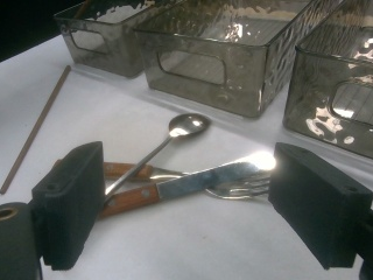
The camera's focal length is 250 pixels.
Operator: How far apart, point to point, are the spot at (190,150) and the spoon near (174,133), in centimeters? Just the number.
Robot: 2.9
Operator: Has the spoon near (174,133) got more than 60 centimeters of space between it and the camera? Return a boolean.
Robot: False
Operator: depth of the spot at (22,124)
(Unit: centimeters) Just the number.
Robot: 30.1
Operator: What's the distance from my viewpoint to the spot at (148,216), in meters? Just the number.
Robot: 0.192
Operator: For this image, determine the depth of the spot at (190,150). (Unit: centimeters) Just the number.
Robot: 24.0
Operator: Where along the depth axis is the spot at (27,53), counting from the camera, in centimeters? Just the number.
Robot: 47.3
